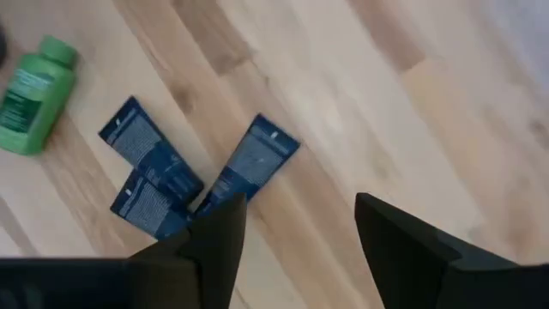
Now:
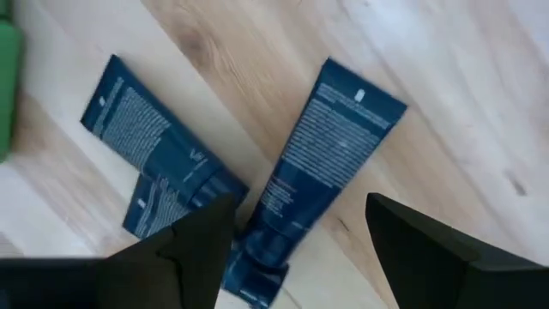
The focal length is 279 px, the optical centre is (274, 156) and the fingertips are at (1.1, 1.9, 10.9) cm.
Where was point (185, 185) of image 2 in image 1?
[164, 175]
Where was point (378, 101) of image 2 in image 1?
[284, 139]
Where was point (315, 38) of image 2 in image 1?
[252, 102]
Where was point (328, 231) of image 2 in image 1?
[251, 217]
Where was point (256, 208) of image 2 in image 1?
[207, 193]
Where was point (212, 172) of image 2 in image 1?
[181, 169]
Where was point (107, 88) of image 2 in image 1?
[124, 114]
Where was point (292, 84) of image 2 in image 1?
[236, 125]
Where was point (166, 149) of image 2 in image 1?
[155, 154]
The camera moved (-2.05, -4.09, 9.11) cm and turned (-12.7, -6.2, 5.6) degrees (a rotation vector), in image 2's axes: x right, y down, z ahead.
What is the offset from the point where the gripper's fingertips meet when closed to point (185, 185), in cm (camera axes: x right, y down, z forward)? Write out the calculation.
Same point in image 1: (164, 175)
Lens distortion: small
With the camera's turn undone = (164, 175) rotated by (12.7, 6.2, -5.6) degrees = (196, 122)
Disparity in y = 122 - 185 = -63 px
Pixels from centre = 122 - 156 = -34 px
Depth = (focal length * move down - pixels from centre * move ahead) / disparity = (279 * (-4.09) - (-34) * 9.11) / (-63) = (-1141.11 - (-309.74)) / (-63) = -831.37 / (-63) = 13.2 cm
Right of the camera = (x - centre x) * depth / focal length = (185 - 274) * 13.2 / 279 = -4.2 cm
Down from the camera = (y - centre y) * depth / focal length = (185 - 156) * 13.2 / 279 = 1.4 cm
From the fingertips = (right, down, depth) - fingertips = (-4.2, 1.4, 13.2) - (1.1, 1.9, 10.9) = (-5.3, -0.5, 2.3) cm
If I closed now, would that point be between the fingertips? no
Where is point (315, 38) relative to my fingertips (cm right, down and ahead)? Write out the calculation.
Same point in image 1: (252, 102)
Lens distortion: small
With the camera's turn undone = (252, 102) rotated by (12.7, 6.2, -5.6) degrees = (273, 35)
Disparity in x = 273 - 315 = -42 px
Pixels from centre = 273 - 274 = -1 px
Depth = (focal length * move right - pixels from centre * move ahead) / disparity = (279 * (-2.05) - (-1) * 9.11) / (-42) = (-571.95 - (-9.11)) / (-42) = -562.84 / (-42) = 13.4 cm
Right of the camera = (x - centre x) * depth / focal length = (315 - 274) * 13.4 / 279 = 2.0 cm
Down from the camera = (y - centre y) * depth / focal length = (38 - 156) * 13.4 / 279 = -5.7 cm
From the fingertips = (right, down, depth) - fingertips = (2.0, -5.7, 13.4) - (1.1, 1.9, 10.9) = (0.9, -7.6, 2.5) cm
If I closed now, would that point be between the fingertips? no
